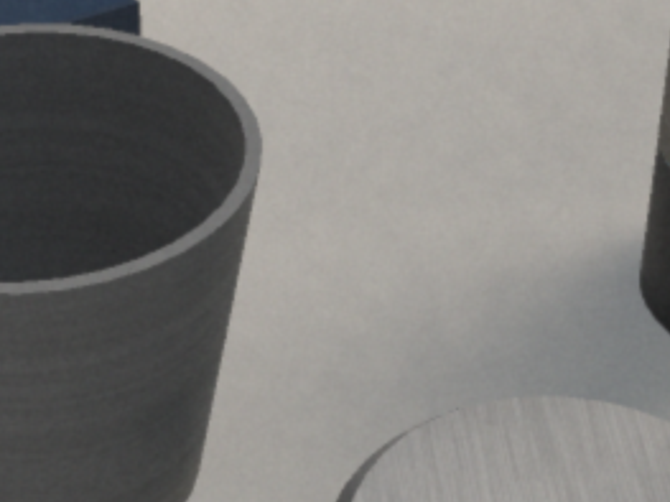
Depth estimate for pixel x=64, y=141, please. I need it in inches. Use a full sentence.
Along the camera's viewing axis, pixel x=64, y=141 is 17.0 in out.
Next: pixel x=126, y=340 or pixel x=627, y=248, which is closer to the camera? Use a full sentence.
Between pixel x=126, y=340 and pixel x=627, y=248, the one more in the foreground is pixel x=126, y=340.
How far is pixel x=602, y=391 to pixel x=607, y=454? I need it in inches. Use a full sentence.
The estimated distance from pixel x=607, y=454 to pixel x=602, y=391 is 2.7 in.
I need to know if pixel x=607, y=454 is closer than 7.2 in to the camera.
No
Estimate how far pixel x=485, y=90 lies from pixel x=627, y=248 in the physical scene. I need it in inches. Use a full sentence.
A straight line from pixel x=627, y=248 to pixel x=485, y=90 would be 2.9 in long.
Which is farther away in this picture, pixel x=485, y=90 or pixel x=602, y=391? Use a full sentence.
From the camera's viewpoint, the farther of pixel x=485, y=90 and pixel x=602, y=391 is pixel x=485, y=90.
